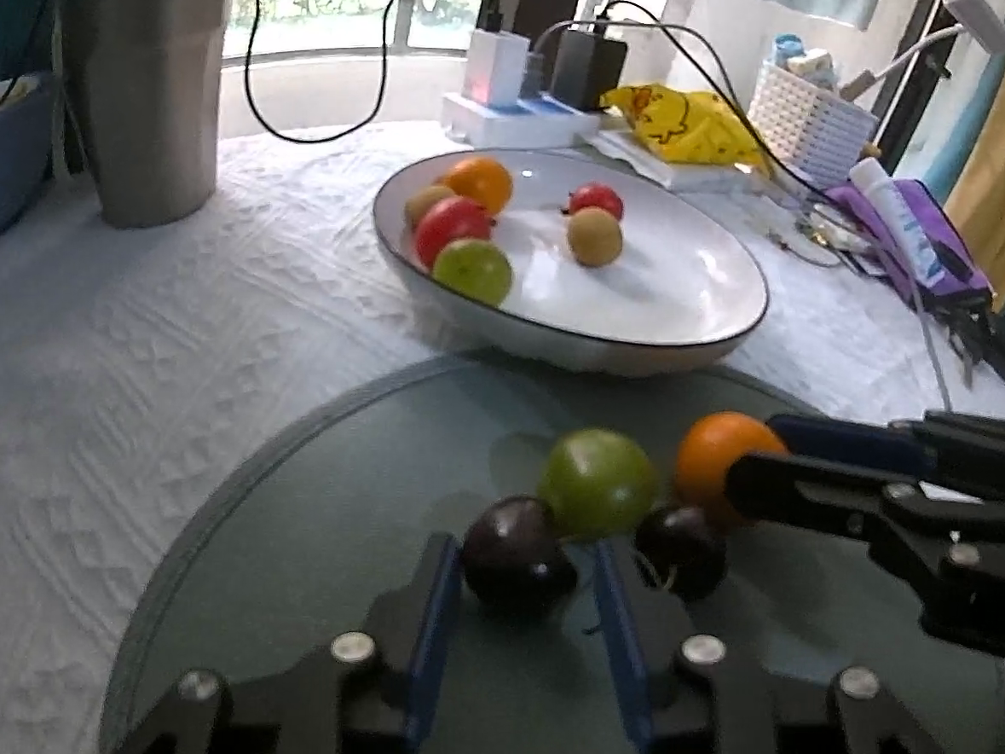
### Width of the green fruit at pixel (600,484) please.
3.0 centimeters

### Depth of the green fruit at pixel (600,484) from the viewer?
Close to 12.7 centimeters.

### What depth does the camera see the white basket at pixel (813,130) at?
Maybe 36.8 centimeters.

